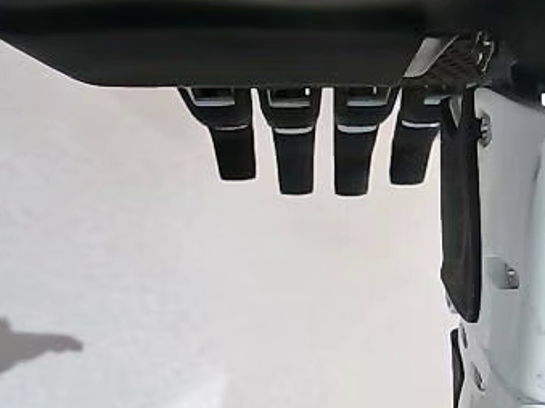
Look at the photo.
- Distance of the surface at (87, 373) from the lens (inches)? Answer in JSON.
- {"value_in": 21.6}
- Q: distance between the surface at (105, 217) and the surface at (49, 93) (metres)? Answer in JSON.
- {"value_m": 0.155}
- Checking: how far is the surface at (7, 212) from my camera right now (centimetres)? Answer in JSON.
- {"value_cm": 55.6}
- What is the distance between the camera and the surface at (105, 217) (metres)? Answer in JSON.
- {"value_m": 0.618}
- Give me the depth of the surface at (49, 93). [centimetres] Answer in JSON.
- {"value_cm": 62.8}
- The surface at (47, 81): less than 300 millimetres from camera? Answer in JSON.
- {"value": false}
